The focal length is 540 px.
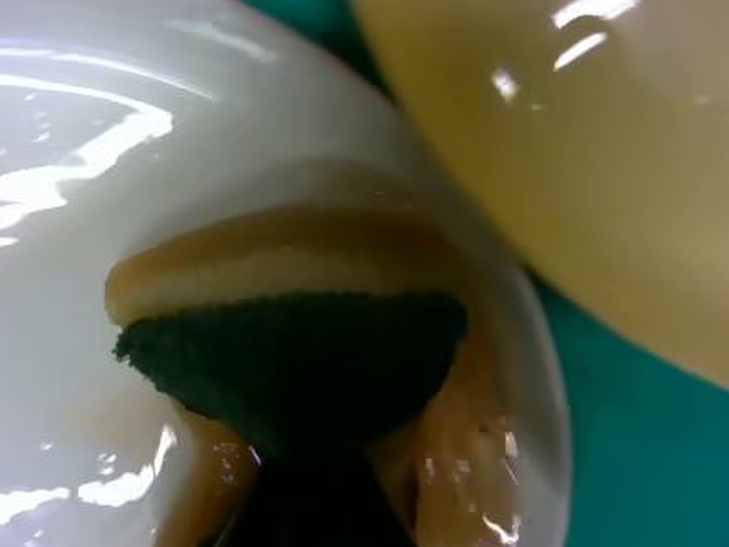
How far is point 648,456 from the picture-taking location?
0.11m

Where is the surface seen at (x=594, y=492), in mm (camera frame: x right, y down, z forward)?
(47, 45, 115)

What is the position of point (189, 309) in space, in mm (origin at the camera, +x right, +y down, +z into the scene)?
(-28, 6, 83)

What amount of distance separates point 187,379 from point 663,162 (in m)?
0.09

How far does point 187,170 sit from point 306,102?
0.02 m

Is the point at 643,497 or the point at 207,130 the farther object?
the point at 643,497

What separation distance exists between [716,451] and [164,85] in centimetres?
12.2

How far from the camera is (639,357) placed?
0.10 meters

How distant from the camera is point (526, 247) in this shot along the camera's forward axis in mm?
94

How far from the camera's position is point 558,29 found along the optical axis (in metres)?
0.09

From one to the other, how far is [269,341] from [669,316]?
71 millimetres

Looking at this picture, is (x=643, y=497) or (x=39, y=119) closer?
(x=39, y=119)

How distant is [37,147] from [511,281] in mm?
82

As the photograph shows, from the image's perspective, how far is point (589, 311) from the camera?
0.10m

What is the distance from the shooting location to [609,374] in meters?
0.10

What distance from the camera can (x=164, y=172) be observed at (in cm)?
8.8

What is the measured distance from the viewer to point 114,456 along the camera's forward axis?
0.331ft

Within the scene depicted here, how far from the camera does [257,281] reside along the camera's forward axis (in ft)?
0.28

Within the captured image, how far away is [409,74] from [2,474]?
0.345ft

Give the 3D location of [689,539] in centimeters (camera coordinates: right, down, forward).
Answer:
(6.7, 5.5, 11.7)
